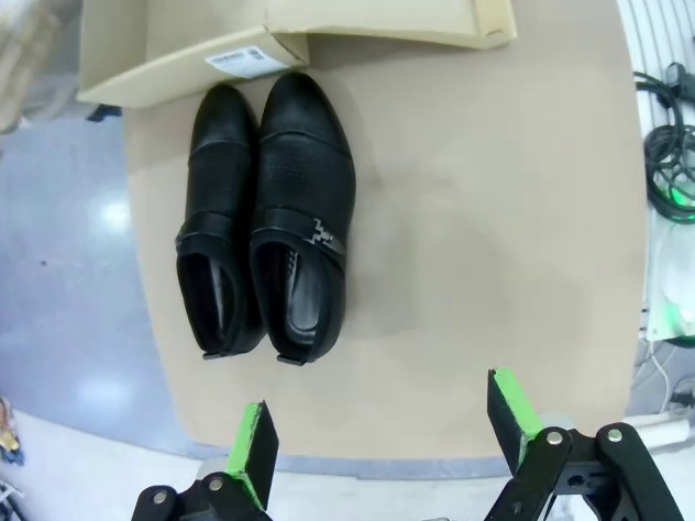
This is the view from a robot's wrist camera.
is the shoes at (295, 211) further away than 200 mm from cam
=> yep
Depth reading at the spot at pixel (401, 346) in mm? Leave out the unit.
=> 431
What distance separates the spot at pixel (127, 275) from the camera in mm? Leave out the unit.
=> 1559
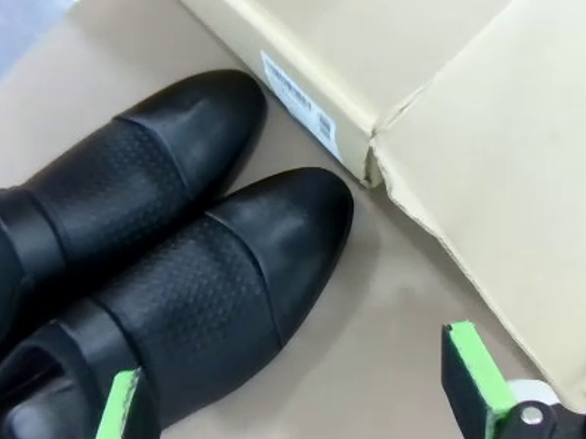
is the spot at pixel (39, 376) further away than 300 mm from cam
=> nope
Depth reading at the spot at pixel (422, 98) in mm? Leave out the unit.
=> 201
What distance separates the spot at pixel (233, 343) from the camera in mm? Leave out the unit.
=> 280
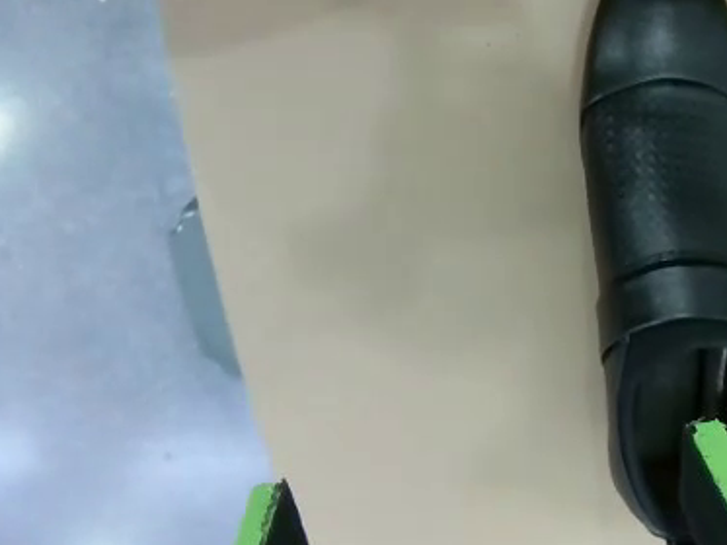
is the lone shoe at (677, 197) further away than 600 mm from cam
=> nope
Depth reading at the spot at pixel (219, 331) in mm? Leave out the unit.
=> 981
What distance separates the spot at pixel (137, 12) from the camera in mm? Leave out the unit.
=> 1272
